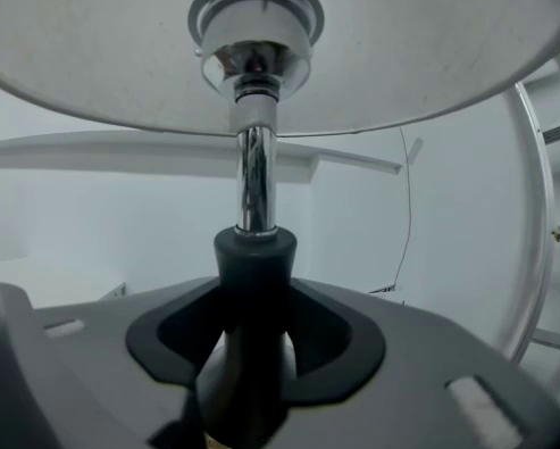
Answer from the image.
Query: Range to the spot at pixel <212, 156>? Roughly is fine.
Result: Maybe 72 centimetres.
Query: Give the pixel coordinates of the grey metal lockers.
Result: I can't find the grey metal lockers in this picture.
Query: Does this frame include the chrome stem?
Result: yes
